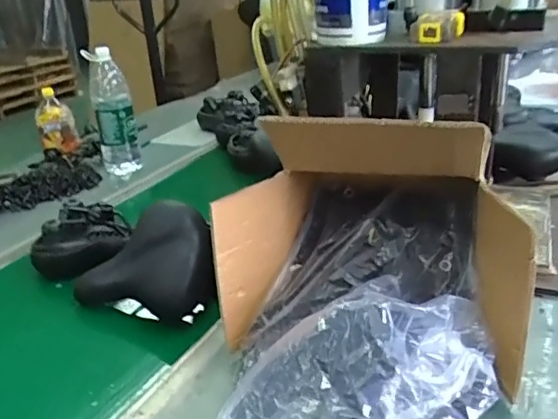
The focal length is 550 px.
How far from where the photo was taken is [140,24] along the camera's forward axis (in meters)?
2.62

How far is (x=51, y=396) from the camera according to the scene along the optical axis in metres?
0.91

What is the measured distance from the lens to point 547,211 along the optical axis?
1.07m

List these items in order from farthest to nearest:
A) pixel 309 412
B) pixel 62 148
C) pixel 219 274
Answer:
pixel 62 148 → pixel 219 274 → pixel 309 412

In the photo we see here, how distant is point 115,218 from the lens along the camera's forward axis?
1.04m

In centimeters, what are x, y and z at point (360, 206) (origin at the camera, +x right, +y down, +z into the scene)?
(12.4, -0.5, 82.6)

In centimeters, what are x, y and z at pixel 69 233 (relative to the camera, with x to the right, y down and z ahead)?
(-39.0, 4.4, 102.0)

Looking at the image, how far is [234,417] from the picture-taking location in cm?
54.9

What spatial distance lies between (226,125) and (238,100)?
19.3cm

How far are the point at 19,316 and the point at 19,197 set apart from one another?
490mm

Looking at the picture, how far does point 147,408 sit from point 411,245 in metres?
0.39

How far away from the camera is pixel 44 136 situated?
1.63 meters

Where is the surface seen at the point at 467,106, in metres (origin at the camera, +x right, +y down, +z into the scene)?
(0.277, -0.152, 0.805)

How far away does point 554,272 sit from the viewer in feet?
2.84

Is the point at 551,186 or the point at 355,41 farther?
the point at 551,186

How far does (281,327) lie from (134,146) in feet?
2.97

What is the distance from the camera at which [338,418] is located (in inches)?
19.80

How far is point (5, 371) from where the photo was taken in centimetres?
91.0

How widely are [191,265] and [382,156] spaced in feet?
1.22

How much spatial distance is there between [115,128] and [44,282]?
557mm

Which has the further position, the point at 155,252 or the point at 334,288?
the point at 155,252

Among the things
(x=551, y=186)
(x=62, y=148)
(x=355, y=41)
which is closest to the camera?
(x=355, y=41)

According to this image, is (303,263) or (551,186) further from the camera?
(551,186)
